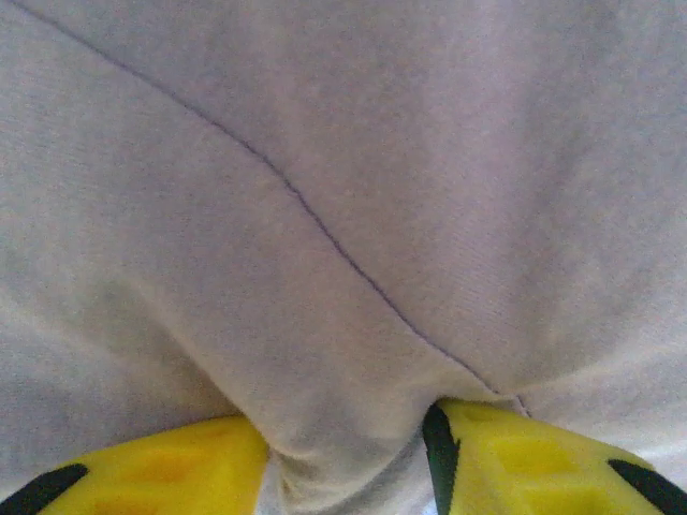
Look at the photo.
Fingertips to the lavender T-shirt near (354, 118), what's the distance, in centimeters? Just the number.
6.6
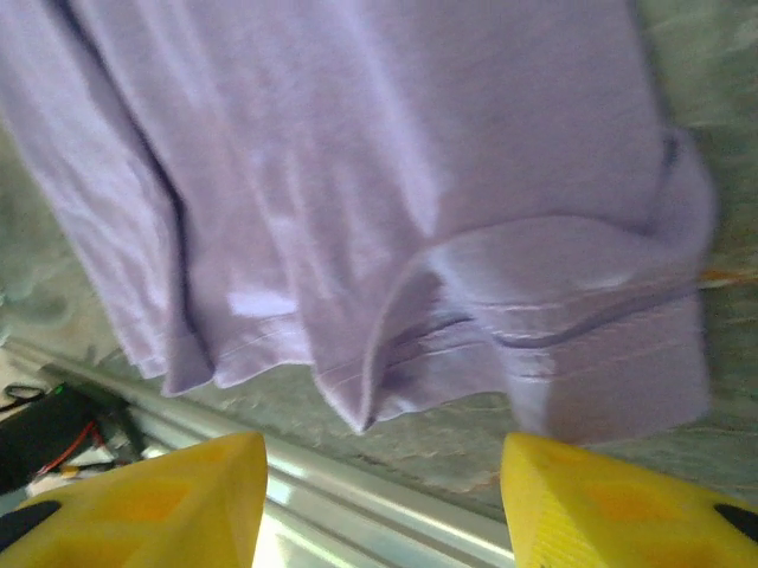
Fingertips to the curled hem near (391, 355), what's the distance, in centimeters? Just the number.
4.3
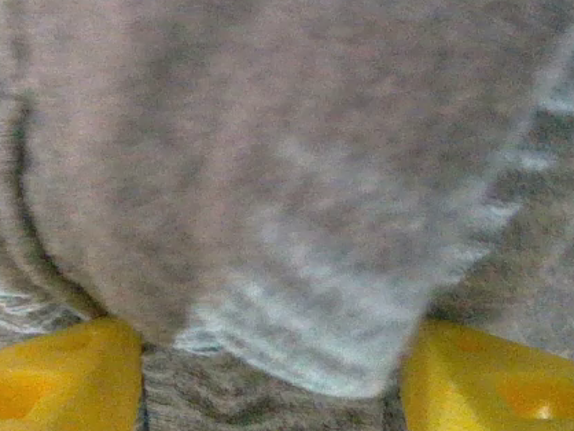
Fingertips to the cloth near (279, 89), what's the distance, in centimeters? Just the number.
4.5
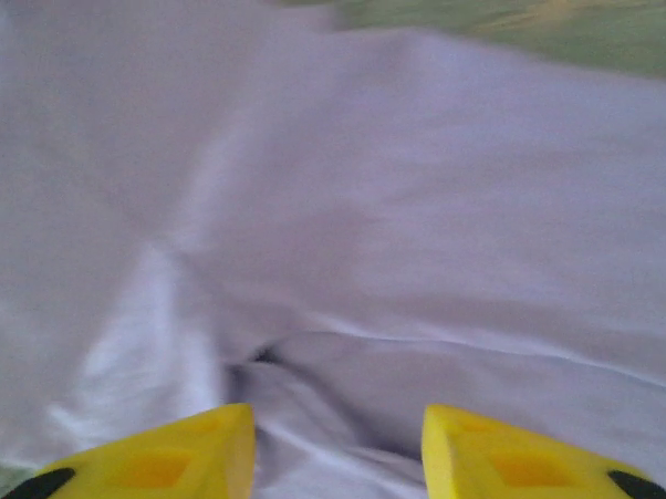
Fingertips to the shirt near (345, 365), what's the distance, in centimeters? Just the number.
10.4
